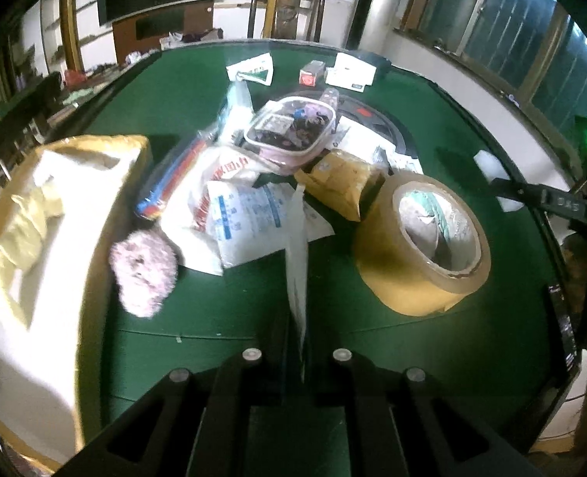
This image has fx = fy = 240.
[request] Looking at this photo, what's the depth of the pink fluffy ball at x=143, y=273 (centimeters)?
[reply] 12.4 centimeters
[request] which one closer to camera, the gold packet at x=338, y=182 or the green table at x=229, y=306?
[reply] the green table
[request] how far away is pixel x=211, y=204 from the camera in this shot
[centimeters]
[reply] 16.4 centimeters
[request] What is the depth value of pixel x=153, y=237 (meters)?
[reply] 0.137 meters
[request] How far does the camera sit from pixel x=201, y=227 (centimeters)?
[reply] 15.6 centimeters
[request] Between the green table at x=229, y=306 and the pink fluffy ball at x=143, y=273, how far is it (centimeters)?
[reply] 6.1 centimeters
